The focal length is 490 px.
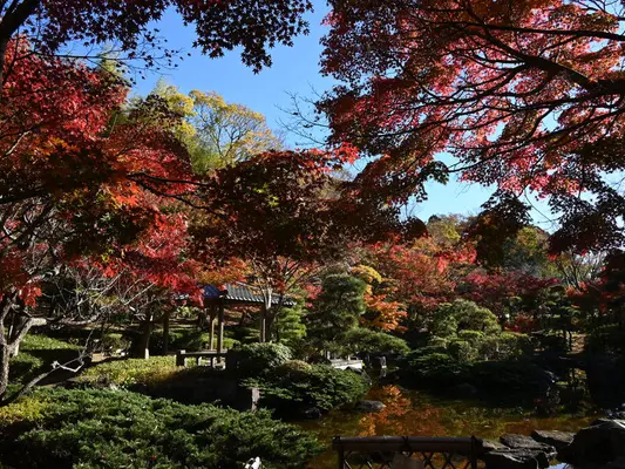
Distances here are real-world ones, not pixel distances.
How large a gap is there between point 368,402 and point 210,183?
7.87 meters

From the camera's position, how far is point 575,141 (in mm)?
5688

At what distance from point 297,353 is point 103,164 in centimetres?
1178

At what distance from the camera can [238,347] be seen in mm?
11287

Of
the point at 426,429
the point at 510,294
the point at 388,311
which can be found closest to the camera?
the point at 426,429

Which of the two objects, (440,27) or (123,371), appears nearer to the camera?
(440,27)

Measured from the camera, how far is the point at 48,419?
17.6 feet

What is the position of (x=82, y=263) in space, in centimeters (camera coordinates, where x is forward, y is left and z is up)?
(828, 383, -48)

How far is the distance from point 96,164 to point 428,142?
385 centimetres

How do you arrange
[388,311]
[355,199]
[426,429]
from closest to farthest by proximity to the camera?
1. [355,199]
2. [426,429]
3. [388,311]

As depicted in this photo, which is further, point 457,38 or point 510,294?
point 510,294

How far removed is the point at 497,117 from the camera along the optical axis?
5.80 m

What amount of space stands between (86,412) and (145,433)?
1023 mm

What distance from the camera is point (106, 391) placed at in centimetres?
681

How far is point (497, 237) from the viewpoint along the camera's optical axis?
523 centimetres

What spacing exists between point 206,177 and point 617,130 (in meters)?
4.53

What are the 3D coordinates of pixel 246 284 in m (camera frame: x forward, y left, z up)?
(14.77, 1.96, -1.49)

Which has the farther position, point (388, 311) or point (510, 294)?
point (510, 294)

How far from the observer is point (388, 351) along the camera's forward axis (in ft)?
60.3

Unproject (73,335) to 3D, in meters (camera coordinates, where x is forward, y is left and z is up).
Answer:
(17.47, 8.41, -3.57)

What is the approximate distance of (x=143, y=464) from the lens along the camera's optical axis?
4.28m

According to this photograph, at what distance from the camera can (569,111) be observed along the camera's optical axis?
5.62 meters

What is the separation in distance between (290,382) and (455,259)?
5374 millimetres
